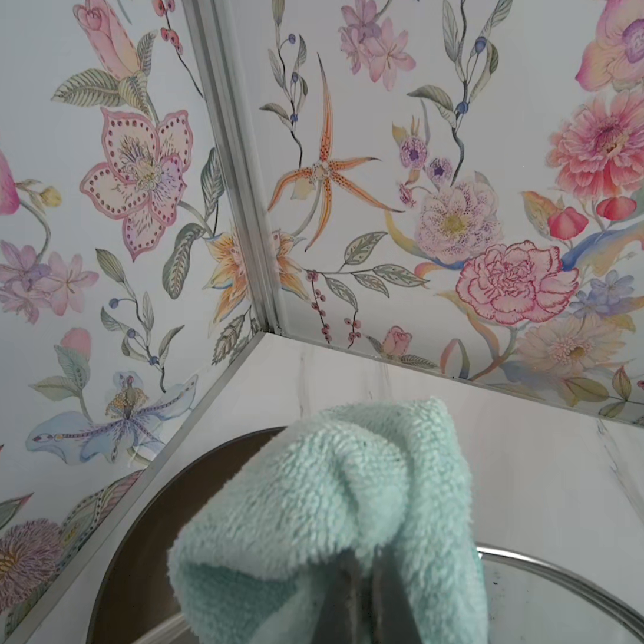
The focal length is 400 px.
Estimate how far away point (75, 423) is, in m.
0.468
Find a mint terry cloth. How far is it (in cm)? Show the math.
Pixel: (359, 481)
Edges: (168, 570), (475, 551)
Size in pixels = sqrt((475 - 168)**2 + (570 - 551)**2) = 308 px
Physical size ~ 7.0 cm
Distance from the camera = focal length * physical size / size in pixels = 400 * 7.0 / 308 = 9.1 cm
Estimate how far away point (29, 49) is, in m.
0.345
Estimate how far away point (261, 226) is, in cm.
65.1
